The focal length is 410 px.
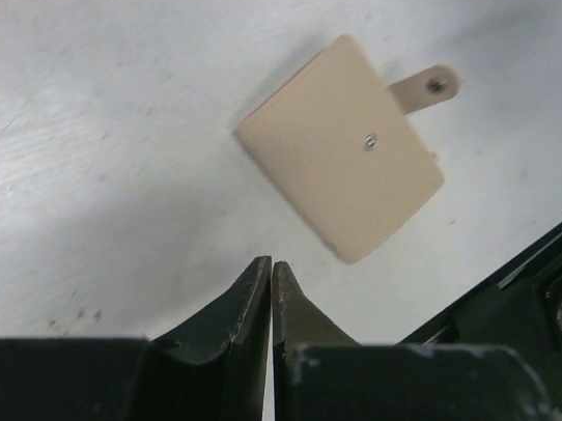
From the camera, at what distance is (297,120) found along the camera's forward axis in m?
0.213

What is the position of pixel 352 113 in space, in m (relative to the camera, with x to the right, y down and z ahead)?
(0.038, -0.052, 0.219)

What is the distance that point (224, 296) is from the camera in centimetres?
10.5

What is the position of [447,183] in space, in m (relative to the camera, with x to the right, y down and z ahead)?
(0.118, -0.019, 0.288)

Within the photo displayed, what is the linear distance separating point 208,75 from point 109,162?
67 mm

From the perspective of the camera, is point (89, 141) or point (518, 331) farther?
point (518, 331)

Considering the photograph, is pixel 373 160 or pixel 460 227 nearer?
pixel 373 160

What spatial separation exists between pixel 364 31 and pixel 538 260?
0.245 m

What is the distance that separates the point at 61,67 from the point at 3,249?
84 millimetres

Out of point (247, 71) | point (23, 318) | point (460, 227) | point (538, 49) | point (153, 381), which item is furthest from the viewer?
point (538, 49)

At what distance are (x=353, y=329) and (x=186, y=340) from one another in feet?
0.657

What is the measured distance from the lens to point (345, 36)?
20.7cm

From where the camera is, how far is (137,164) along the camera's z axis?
0.654 feet

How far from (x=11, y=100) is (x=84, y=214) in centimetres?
5.7

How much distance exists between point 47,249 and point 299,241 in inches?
5.07

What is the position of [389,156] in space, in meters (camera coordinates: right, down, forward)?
(0.061, -0.031, 0.231)

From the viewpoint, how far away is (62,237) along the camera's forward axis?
0.186m

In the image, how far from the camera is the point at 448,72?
0.223 metres

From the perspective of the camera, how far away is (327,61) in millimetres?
209

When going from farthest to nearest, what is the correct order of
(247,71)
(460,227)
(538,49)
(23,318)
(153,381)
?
(538,49) → (460,227) → (247,71) → (23,318) → (153,381)

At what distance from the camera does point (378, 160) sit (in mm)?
230

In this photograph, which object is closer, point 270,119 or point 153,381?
point 153,381

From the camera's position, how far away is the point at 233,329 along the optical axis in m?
0.083
